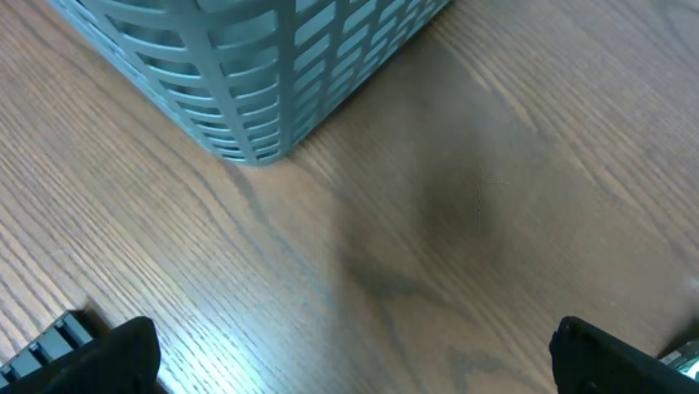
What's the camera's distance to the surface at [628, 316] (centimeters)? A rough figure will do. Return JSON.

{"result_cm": 35}

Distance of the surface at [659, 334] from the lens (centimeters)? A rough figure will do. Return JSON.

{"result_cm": 35}

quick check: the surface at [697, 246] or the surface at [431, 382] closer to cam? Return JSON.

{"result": "surface at [431, 382]"}

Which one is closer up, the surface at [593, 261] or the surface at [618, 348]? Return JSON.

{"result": "surface at [618, 348]"}

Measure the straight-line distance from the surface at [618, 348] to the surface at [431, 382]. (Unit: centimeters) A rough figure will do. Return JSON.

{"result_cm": 27}

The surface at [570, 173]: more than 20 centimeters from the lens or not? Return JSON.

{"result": true}

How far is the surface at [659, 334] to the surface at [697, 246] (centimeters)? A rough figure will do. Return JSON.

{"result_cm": 10}

